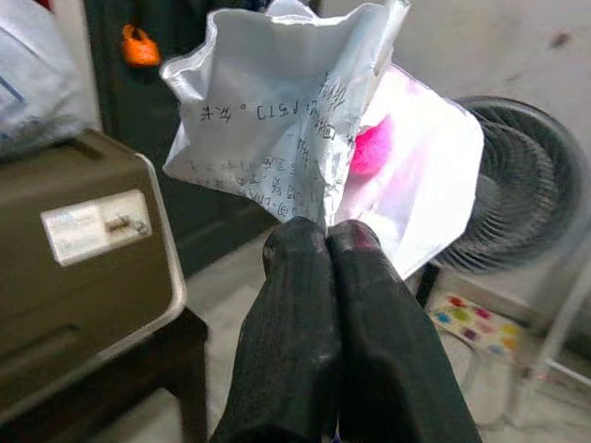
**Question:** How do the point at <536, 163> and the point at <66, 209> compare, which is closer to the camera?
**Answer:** point at <66, 209>

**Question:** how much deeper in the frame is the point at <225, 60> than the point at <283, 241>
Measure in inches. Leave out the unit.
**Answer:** 1.4

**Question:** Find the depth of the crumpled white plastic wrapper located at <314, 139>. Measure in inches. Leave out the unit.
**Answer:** 4.7

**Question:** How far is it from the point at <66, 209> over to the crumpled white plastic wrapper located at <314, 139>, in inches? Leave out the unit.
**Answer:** 12.5

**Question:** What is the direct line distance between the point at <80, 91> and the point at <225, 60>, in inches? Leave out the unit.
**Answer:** 17.2

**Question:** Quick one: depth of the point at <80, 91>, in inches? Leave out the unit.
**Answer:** 18.3

